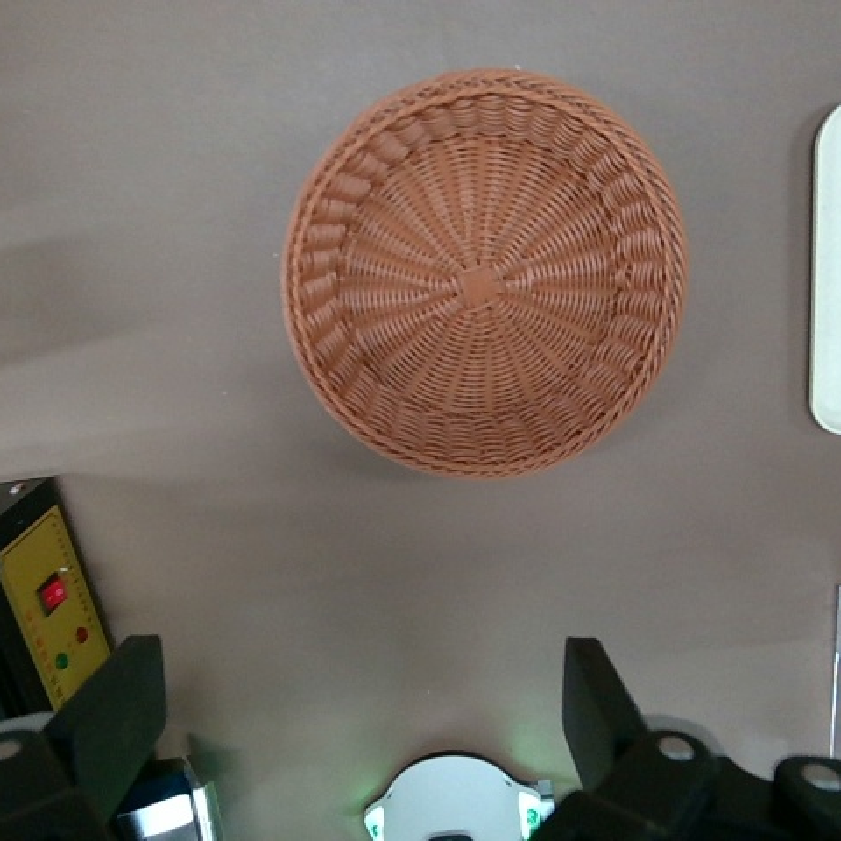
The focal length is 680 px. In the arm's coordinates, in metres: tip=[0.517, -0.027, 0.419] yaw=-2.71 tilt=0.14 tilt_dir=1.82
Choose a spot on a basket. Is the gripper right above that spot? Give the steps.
Basket: at (486, 272)
Spot straight below the gripper: (414, 343)
Gap right in the image ≈ 0.058 m
Gap up in the image ≈ 0.056 m
Image right, in the arm's axes = (cos(yaw), sin(yaw)) = (cos(-2.71), sin(-2.71)) = (-0.908, -0.418)
Image up, in the arm's axes = (-sin(yaw), cos(yaw)) = (0.418, -0.908)
Move = gap right * image right + gap up * image up = 0.058 * (-0.908, -0.418) + 0.056 * (0.418, -0.908) = (-0.029, -0.075) m
New position = tip + move = (0.517, -0.027) + (-0.029, -0.075) = (0.488, -0.102) m
Distance to move = sqrt((-0.029)^2 + (-0.075)^2) = 0.080 m
Lined up (within 0.02 m)? 0.080 >= 0.02, so no
